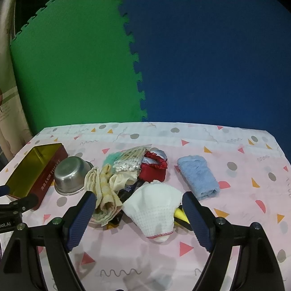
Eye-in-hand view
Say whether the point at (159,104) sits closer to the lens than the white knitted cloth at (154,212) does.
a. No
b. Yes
a.
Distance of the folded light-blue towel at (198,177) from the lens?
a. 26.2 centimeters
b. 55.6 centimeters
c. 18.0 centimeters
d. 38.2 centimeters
a.
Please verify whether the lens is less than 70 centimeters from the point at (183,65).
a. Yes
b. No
a.
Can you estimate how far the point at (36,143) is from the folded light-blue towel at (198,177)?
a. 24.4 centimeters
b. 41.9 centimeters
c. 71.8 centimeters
c.
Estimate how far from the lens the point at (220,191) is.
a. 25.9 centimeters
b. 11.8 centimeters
a.
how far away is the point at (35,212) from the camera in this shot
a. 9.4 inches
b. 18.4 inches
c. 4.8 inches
a.
